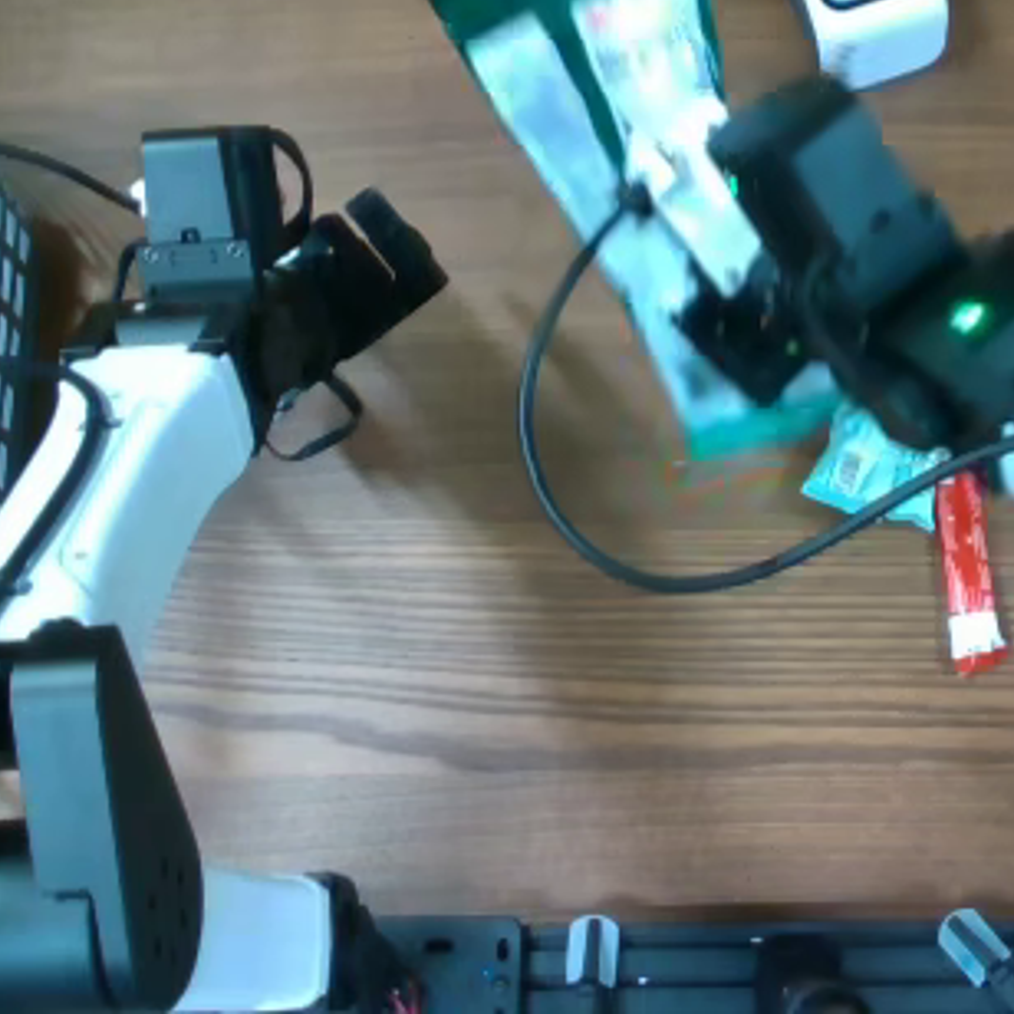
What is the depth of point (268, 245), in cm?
69.5
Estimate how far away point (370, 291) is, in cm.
79.0
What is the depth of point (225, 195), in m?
0.662
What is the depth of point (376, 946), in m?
0.733
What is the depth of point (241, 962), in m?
0.595
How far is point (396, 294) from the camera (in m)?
0.792
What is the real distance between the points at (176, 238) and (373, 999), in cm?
36.9
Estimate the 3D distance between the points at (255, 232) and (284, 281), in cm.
5.4
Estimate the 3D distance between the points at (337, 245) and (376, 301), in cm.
3.5
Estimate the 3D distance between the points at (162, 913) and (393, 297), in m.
0.394
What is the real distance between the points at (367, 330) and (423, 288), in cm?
3.9
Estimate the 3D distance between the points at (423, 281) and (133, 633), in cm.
34.4
